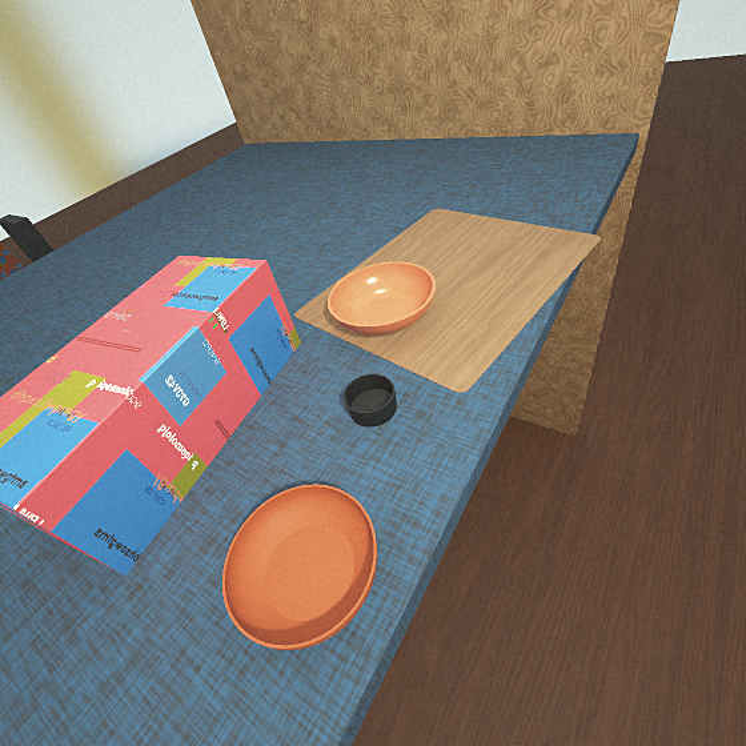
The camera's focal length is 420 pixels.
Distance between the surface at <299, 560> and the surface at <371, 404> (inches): 5.3 inches
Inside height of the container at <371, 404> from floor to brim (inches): 0.7 inches
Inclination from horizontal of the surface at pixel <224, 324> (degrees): 90°
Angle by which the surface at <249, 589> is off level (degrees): 36°
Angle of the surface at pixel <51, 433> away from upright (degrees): 90°
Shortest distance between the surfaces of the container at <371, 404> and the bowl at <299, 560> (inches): 2.7 inches
